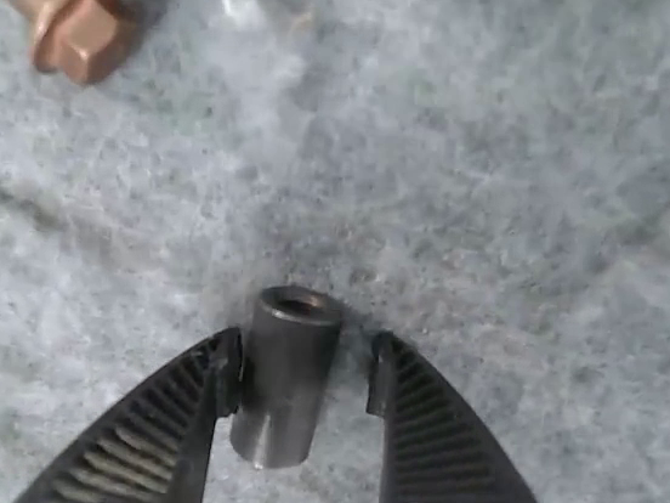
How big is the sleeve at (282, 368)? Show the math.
Actual span ≈ 3.8 cm
Endpoints: (259, 465), (303, 287)
Span in the image = √((303 − 259)² + (465 − 287)²) = 183 px
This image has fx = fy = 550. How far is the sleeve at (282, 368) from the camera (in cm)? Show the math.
Distance from the camera = focal length × actual span / span in the image = 550 × 3.8 / 183 = 11.4 cm
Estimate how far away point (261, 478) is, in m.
0.13
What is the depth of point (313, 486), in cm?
13.4
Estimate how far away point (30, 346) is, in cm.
12.2
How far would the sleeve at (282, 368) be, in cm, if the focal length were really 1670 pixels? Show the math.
Distance from the camera = focal length × actual span / span in the image = 1670 × 3.8 / 183 = 34.7 cm
